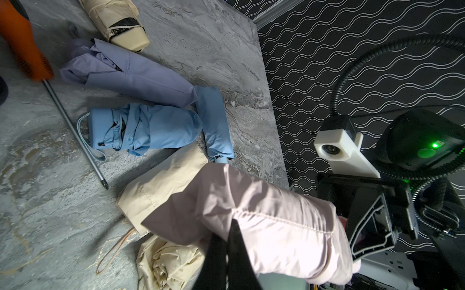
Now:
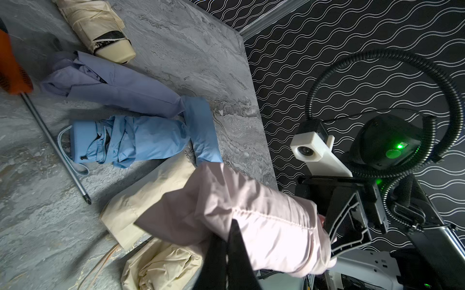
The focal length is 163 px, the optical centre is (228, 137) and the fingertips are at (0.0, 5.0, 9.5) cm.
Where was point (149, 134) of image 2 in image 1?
[162, 123]
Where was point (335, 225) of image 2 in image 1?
[358, 229]
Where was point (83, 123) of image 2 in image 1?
[100, 111]
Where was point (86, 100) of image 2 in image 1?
[102, 88]
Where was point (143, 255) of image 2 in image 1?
[157, 240]
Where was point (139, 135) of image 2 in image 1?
[153, 124]
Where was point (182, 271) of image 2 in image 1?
[194, 257]
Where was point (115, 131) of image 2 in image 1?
[130, 119]
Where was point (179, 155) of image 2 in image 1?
[191, 145]
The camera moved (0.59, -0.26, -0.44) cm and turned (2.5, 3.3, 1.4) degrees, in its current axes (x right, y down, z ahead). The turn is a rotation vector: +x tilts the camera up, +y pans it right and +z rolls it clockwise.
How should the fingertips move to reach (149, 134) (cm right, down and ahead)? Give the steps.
In image 1: (162, 123)
Lens distortion: small
With the camera's turn undone = (162, 123) rotated by (-2.5, -3.3, -1.4) degrees = (151, 132)
Shift in x = 151 - 149 = 2 px, too small to triangulate
Depth ≈ 26.2 cm
Right of the camera = (x - centre x) × depth / focal length = (149 - 228) × 26.2 / 163 = -12.7 cm
Down from the camera = (y - centre y) × depth / focal length = (134 - 137) × 26.2 / 163 = -0.5 cm
From the fingertips = (right, down, depth) - fingertips = (-12.7, -0.5, 26.2) - (0.0, 5.0, 9.5) = (-12.7, -5.5, 16.7) cm
Between the fingers? no
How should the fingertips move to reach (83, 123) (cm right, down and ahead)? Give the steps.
In image 1: (100, 111)
Lens distortion: small
With the camera's turn undone = (100, 111) rotated by (-2.5, -3.3, -1.4) degrees = (84, 121)
Shift in y = 121 - 123 = -2 px, too small to triangulate
Depth ≈ 21.1 cm
Right of the camera ≈ -18.9 cm
Down from the camera ≈ -1.7 cm
From the fingertips = (right, down, depth) - fingertips = (-18.9, -1.7, 21.1) - (0.0, 5.0, 9.5) = (-18.9, -6.7, 11.6) cm
Between the fingers? no
